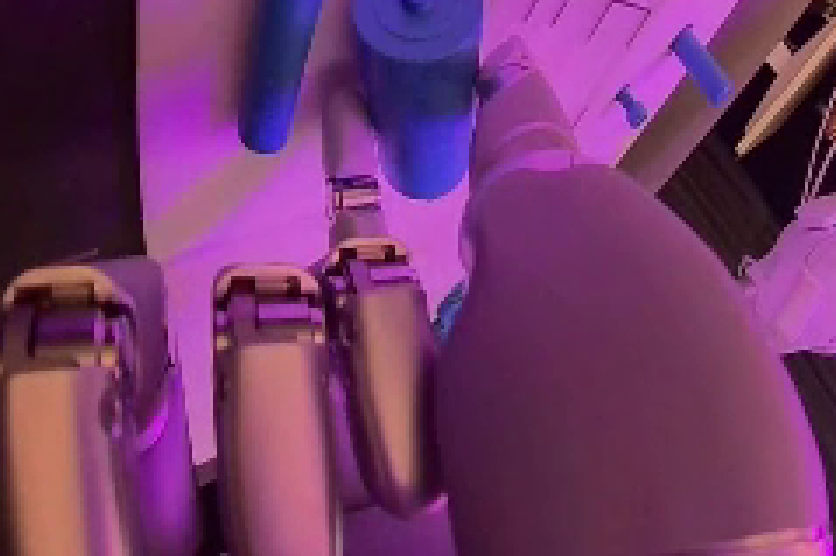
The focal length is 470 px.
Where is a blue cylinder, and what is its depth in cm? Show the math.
Pixel: (418, 8)
Endpoints: (362, 73), (473, 73)
Size in the image = 473 - 362 = 111 px
Actual size: about 2.7 cm
Distance = focal length * actual size / size in the image = 470 * 2.7 / 111 = 11.4 cm
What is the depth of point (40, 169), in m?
0.091
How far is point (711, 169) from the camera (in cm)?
211.1
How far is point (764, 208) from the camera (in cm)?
213.9
